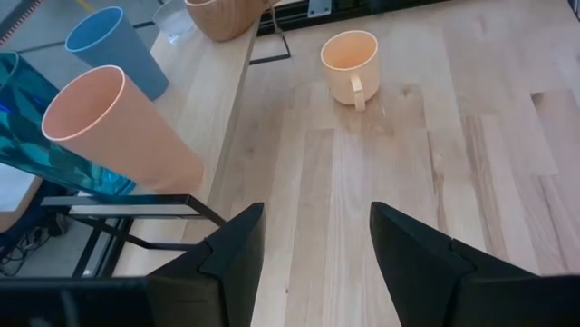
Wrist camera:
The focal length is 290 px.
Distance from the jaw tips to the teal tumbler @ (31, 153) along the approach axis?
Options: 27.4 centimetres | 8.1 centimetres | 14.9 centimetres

14.9 centimetres

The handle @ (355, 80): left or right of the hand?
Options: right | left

right

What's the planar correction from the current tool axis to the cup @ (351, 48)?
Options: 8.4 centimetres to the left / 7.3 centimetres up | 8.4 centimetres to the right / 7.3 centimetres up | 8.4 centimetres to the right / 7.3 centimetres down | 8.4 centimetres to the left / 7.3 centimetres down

8.4 centimetres to the right / 7.3 centimetres up

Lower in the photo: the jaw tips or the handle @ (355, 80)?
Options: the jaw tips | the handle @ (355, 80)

the jaw tips

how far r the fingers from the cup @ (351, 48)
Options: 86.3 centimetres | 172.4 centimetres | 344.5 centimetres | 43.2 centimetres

43.2 centimetres

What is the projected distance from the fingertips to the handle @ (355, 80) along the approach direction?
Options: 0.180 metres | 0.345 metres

0.345 metres

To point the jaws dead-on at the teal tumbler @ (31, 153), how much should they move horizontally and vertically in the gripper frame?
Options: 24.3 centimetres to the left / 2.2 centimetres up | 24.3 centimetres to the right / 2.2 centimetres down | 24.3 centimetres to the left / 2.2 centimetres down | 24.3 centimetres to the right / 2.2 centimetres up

24.3 centimetres to the left / 2.2 centimetres down

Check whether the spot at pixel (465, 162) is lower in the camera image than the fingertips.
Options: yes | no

no

